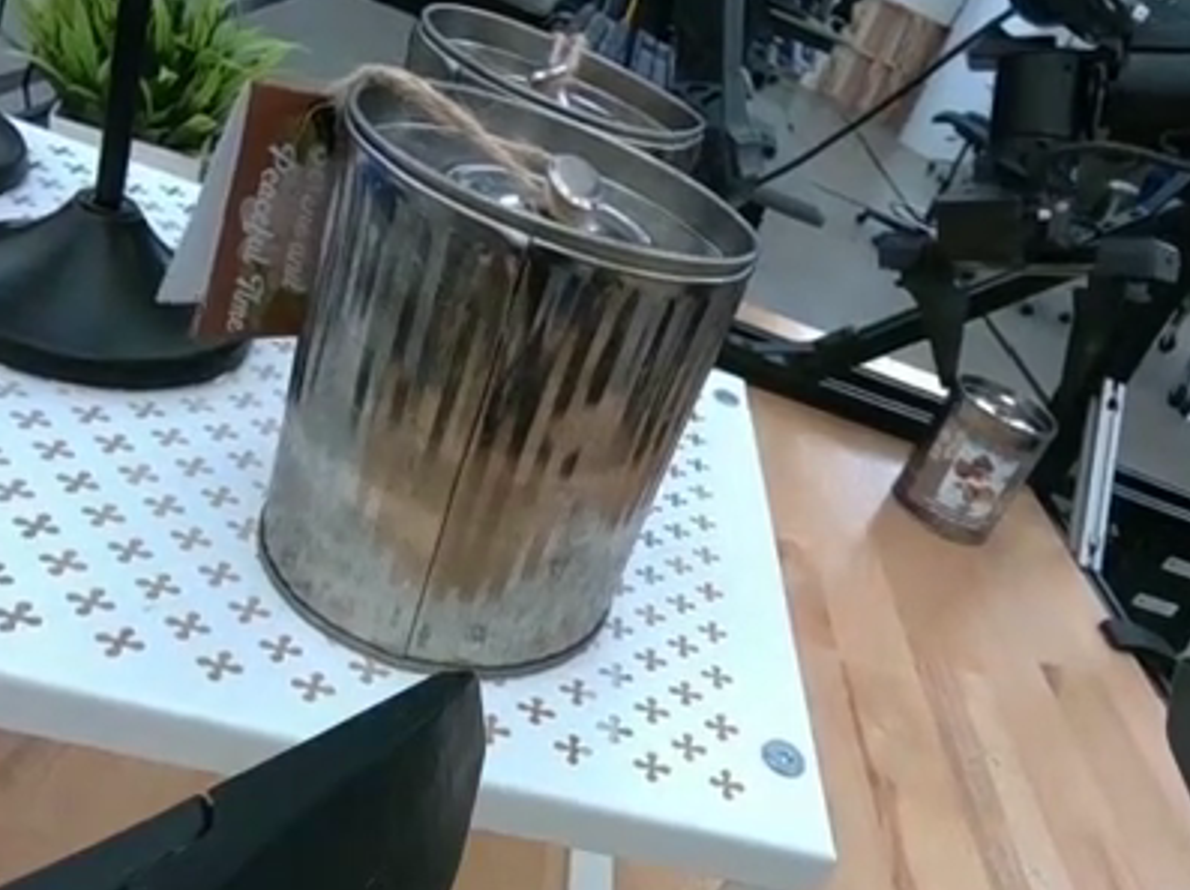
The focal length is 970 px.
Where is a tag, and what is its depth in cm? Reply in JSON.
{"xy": [253, 238], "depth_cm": 17.5}
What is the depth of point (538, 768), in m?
0.179
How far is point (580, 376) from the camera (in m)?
0.157
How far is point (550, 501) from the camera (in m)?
0.171
